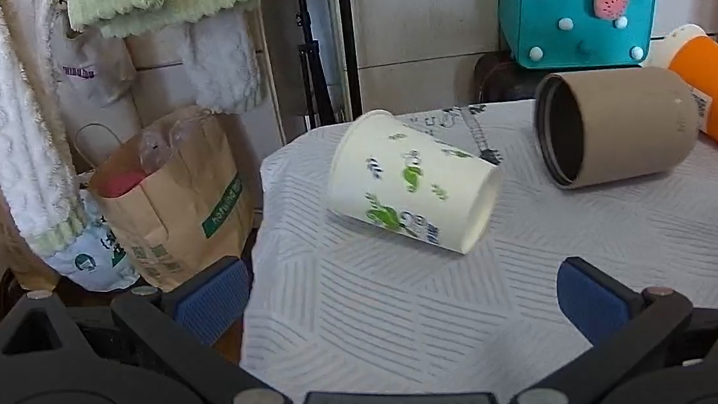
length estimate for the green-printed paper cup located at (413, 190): 9.8 cm
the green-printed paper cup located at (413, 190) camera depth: 25.3 cm
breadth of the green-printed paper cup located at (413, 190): 5.7 cm
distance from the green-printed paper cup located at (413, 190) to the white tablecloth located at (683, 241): 17.4 cm
